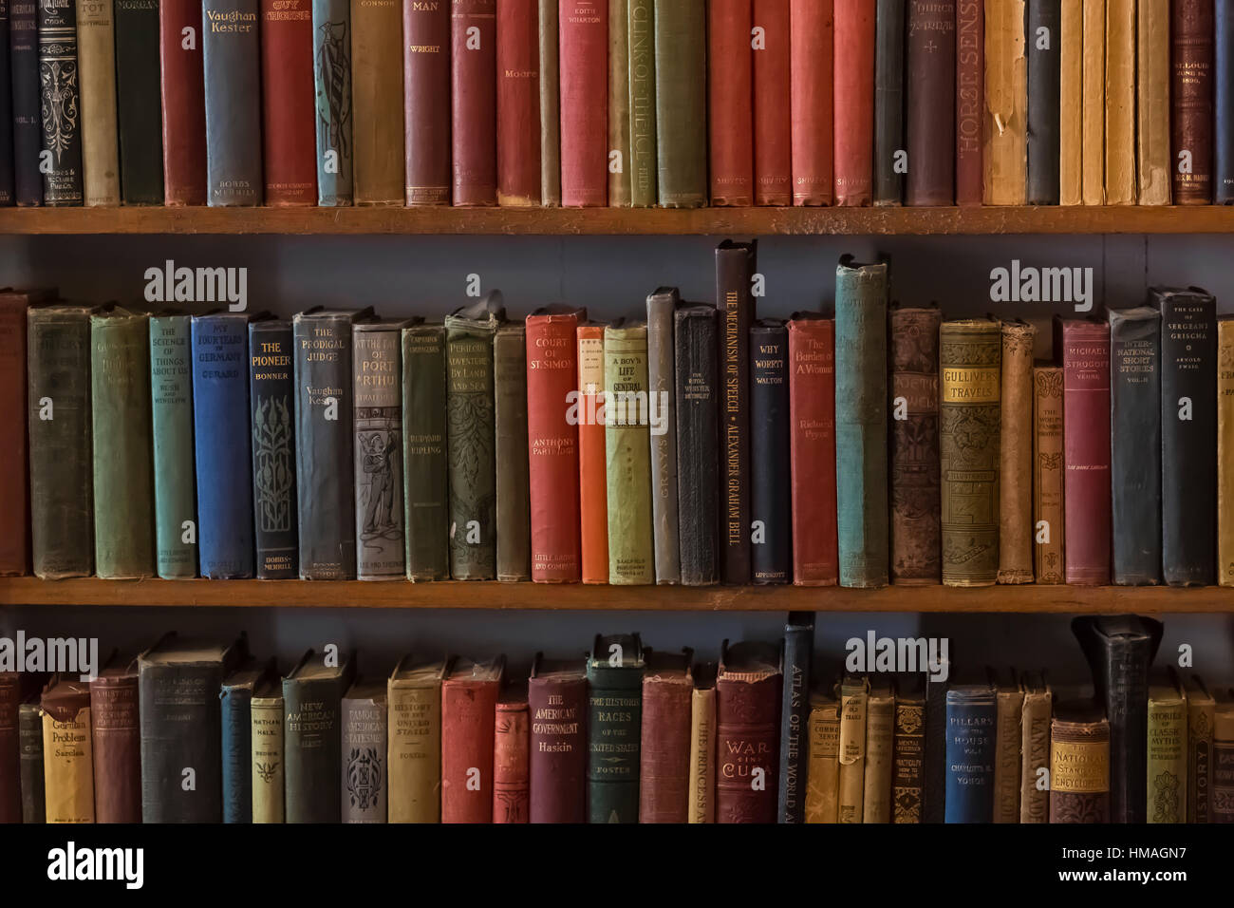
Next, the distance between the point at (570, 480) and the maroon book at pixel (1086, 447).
0.37 meters.
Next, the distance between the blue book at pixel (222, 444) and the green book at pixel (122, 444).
0.07 meters.
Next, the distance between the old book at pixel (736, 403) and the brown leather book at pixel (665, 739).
0.25 meters.
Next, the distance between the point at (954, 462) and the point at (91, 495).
0.62 meters.
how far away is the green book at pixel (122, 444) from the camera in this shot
1.46 meters.
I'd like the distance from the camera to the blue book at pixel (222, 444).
1.46 meters.
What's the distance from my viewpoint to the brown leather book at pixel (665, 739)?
1.48 meters.
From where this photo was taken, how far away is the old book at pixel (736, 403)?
1.44 meters.
